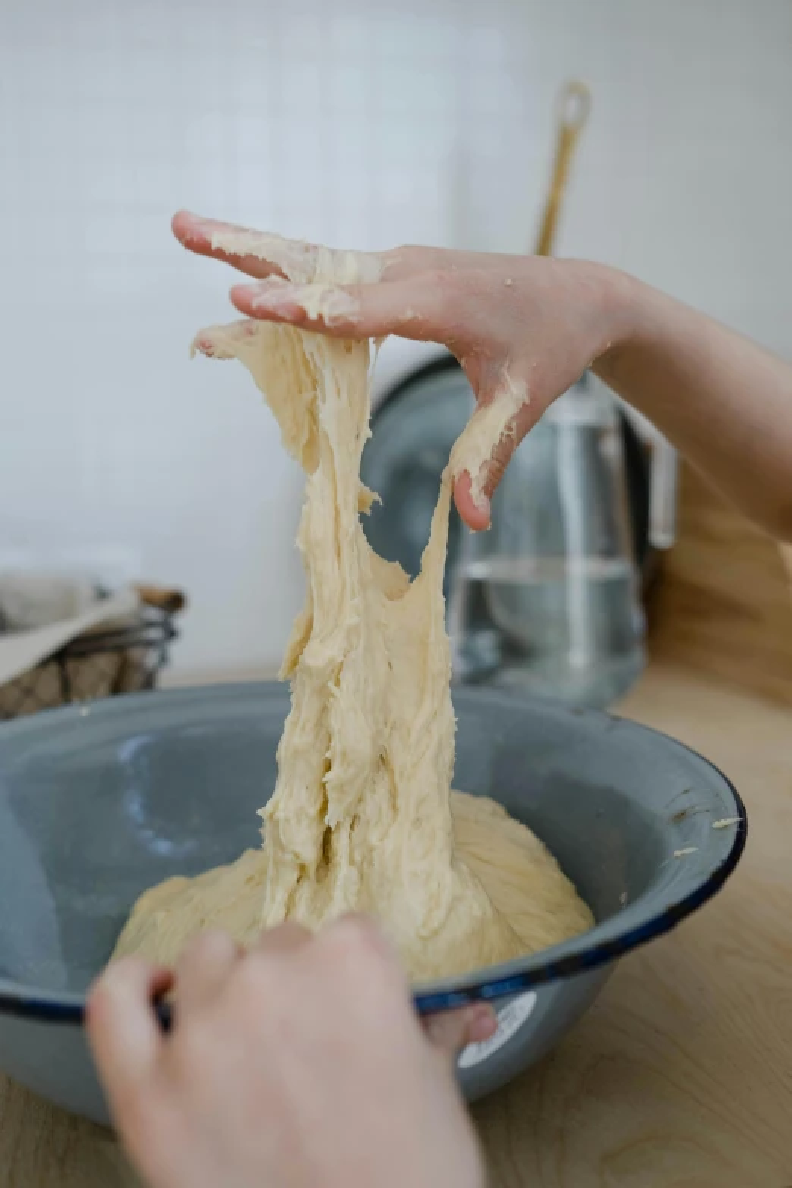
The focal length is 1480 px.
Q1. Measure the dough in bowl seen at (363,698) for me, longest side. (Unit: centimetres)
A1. Lengthwise, the dough in bowl seen at (363,698) comes in at around 25.8 cm.

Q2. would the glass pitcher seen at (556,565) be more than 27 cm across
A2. no

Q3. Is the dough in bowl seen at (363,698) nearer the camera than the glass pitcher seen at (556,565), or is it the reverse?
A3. For the dough in bowl seen at (363,698) versus the glass pitcher seen at (556,565), closer to the camera is the dough in bowl.

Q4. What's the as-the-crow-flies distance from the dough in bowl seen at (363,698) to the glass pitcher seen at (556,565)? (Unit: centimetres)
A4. The 3D distance between the dough in bowl seen at (363,698) and the glass pitcher seen at (556,565) comes to 44.0 cm.

